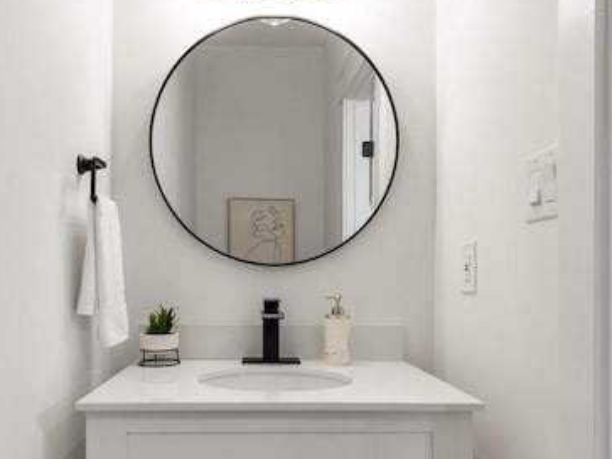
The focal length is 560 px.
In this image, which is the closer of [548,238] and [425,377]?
[548,238]

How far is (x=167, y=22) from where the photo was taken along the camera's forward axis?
1777mm

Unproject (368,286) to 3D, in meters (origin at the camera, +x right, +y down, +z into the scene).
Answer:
(0.19, 0.18, 1.79)

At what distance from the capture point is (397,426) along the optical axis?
1.15 meters

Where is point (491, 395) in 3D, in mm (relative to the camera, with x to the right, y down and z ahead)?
(444, 405, 1381)

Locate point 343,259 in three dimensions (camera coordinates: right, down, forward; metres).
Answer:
(0.11, 0.10, 1.79)

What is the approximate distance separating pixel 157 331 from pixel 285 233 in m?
0.50

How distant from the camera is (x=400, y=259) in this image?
1808mm

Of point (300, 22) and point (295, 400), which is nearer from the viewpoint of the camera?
point (295, 400)

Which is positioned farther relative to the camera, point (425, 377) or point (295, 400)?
point (425, 377)

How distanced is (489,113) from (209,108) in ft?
2.71

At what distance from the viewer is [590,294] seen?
95 centimetres

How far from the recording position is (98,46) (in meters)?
1.61

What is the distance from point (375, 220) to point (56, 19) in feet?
3.50

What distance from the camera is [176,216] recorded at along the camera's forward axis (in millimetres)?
1727

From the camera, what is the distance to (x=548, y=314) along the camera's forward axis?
1110 mm

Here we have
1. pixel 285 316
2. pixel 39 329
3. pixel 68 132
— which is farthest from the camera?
pixel 285 316

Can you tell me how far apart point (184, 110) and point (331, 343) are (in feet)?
2.81

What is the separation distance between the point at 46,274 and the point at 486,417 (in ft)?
3.63

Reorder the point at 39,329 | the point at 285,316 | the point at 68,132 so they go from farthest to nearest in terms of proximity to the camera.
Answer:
the point at 285,316 > the point at 68,132 > the point at 39,329

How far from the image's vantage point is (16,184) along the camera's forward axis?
3.24 feet

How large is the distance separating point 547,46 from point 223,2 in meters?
1.04

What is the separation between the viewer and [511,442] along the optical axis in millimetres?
1271
